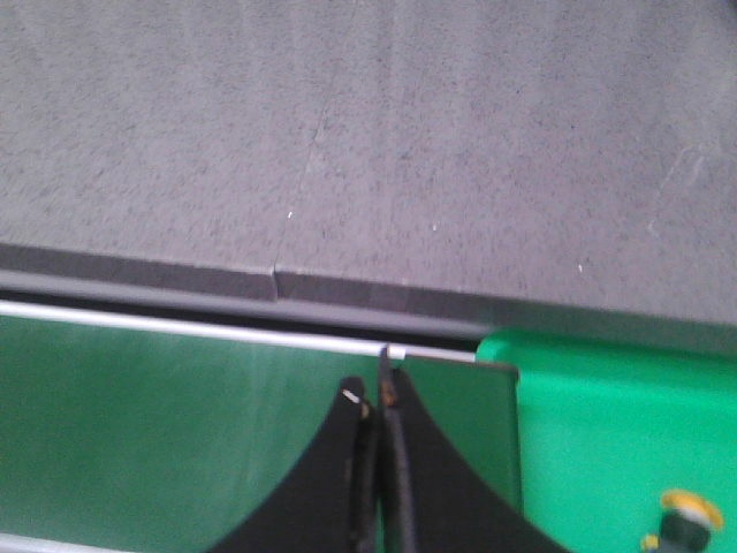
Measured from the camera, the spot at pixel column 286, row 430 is 36.1 cm away.
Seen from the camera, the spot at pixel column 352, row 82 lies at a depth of 58.6 cm.
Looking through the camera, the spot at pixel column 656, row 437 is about 43.7 cm away.
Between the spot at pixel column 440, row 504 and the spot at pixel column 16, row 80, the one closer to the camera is the spot at pixel column 440, row 504.
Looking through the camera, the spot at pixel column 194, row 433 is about 35.8 cm away.
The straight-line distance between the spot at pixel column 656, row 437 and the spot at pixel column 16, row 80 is 66.0 cm.
